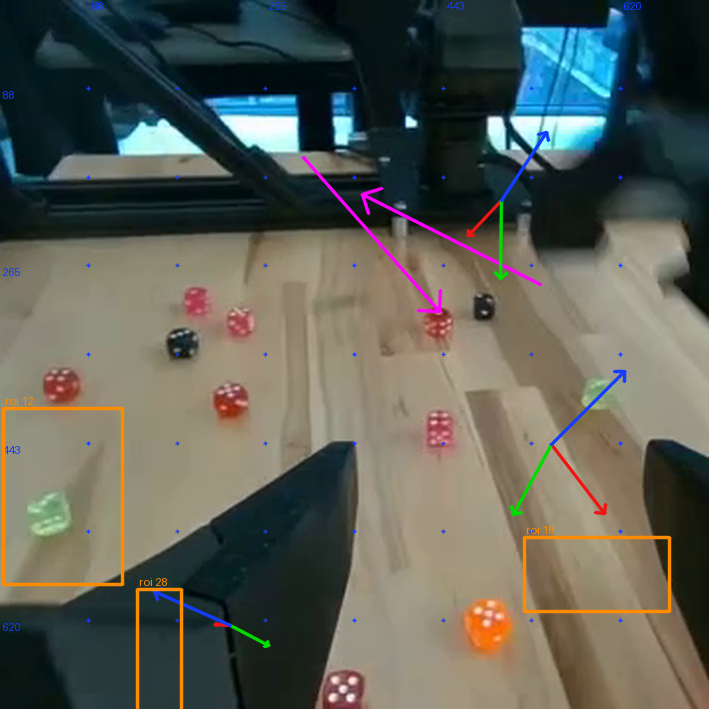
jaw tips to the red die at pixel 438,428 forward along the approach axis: 20.3 centimetres.
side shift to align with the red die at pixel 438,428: Left by 1.7 centimetres.
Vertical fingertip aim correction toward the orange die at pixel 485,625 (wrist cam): Down.
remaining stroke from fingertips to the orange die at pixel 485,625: 9.4 centimetres.
